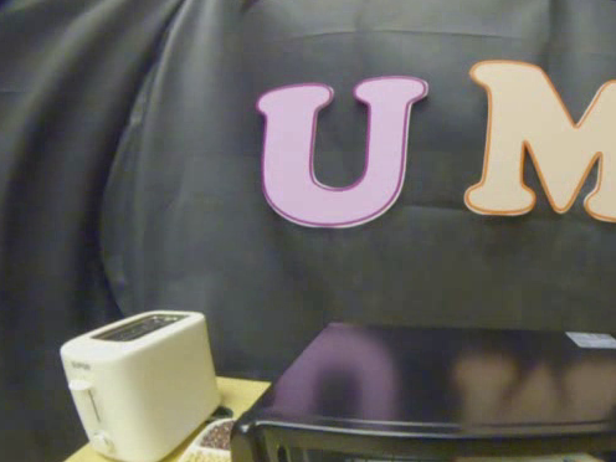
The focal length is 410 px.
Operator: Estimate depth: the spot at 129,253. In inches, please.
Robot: The camera is 33.3 in from the spot at 129,253.
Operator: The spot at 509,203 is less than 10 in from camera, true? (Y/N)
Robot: N
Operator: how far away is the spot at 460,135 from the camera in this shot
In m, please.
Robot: I'd estimate 0.635 m.
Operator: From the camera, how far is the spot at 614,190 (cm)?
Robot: Maybe 54.7 cm.
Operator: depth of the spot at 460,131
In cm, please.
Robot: About 63.5 cm from the camera.
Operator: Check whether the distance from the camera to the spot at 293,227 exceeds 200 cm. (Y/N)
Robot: N
